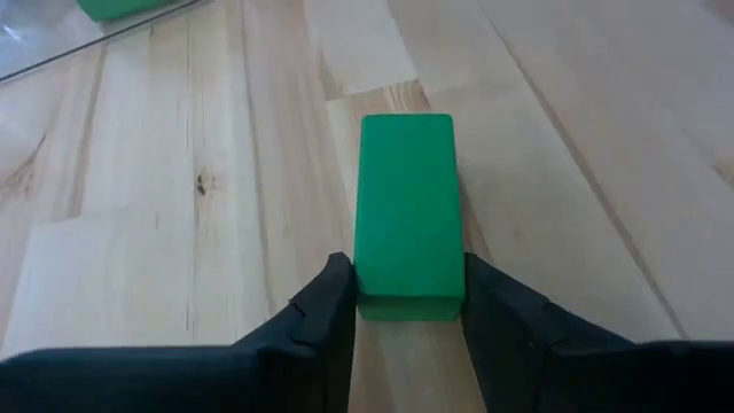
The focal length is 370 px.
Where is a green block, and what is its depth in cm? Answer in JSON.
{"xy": [408, 248], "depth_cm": 9.9}
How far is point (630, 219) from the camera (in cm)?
12.7
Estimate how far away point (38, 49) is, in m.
0.211
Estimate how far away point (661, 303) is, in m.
0.114
